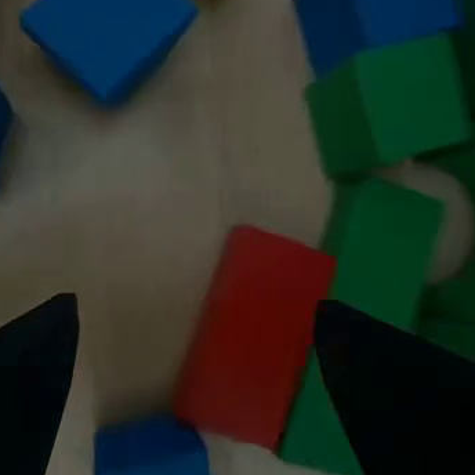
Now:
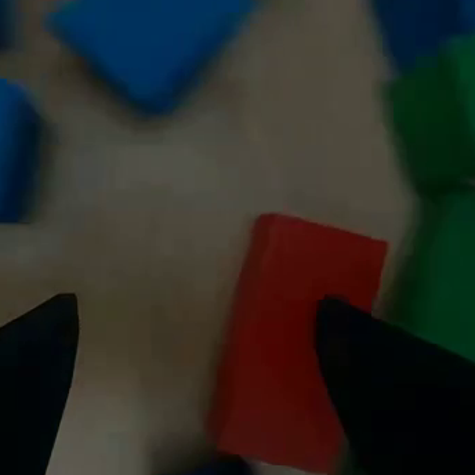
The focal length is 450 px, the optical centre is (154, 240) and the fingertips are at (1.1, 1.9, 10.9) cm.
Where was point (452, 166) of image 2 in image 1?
[357, 162]
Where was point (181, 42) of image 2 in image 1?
[132, 44]
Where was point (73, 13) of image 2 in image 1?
[41, 11]
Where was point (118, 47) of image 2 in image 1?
[77, 46]
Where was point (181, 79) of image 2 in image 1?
[132, 76]
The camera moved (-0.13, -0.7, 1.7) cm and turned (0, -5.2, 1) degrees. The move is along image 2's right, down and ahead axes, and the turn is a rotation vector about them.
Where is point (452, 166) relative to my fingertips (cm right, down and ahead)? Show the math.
Same point in image 1: (357, 162)
Lens distortion: small
Without the rotation = (357, 162) rotated by (0, 5.2, -1) degrees = (407, 154)
Disparity in x = 407 - 452 = -45 px
Pixels from centre = 407 - 154 = 253 px
Depth = (focal length × move right - pixels from centre × move ahead) / disparity = (450 × (-0.13) - 253 × 1.7) / (-45) = (-58.5 - 430.1) / (-45) = -488.6 / (-45) = 10.9 cm
Right of the camera = (x - centre x) × depth / focal length = (452 - 154) × 10.9 / 450 = 7.2 cm
Down from the camera = (y - centre y) × depth / focal length = (166 - 240) × 10.9 / 450 = -1.8 cm
Offset = (right, down, depth) - fingertips = (7.2, -1.8, 10.9) - (1.1, 1.9, 10.9) = (6.1, -3.7, 0.0) cm
Would closing now pinch that exact spot? no
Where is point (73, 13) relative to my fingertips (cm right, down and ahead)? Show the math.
Same point in image 1: (41, 11)
Lens distortion: small
Without the rotation = (41, 11) rotated by (0, 5.2, -1) degrees = (80, 17)
Disparity in x = 80 - 73 = 7 px, too small to triangulate
Depth by eye ≈ 9.7 cm
Right of the camera = (x - centre x) × depth / focal length = (73 - 154) × 9.7 / 450 = -1.7 cm
Down from the camera = (y - centre y) × depth / focal length = (13 - 240) × 9.7 / 450 = -4.9 cm
Offset = (right, down, depth) - fingertips = (-1.7, -4.9, 9.7) - (1.1, 1.9, 10.9) = (-2.8, -6.8, -1.2) cm
Would closing now pinch that exact spot? no
